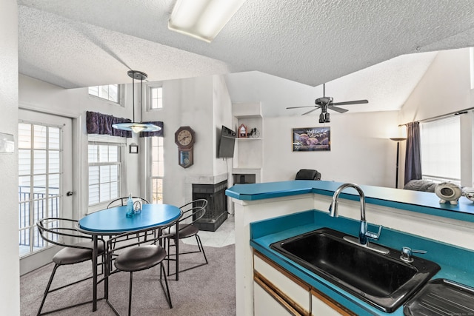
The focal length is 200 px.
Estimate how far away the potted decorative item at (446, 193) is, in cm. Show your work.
Opposite edges: (434, 192), (462, 192)
Real size ≈ 14.9 cm
Apparent size = 462 − 434 = 28 px
Depth = focal length × real size / apparent size = 200 × 14.9 / 28 = 106.4 cm
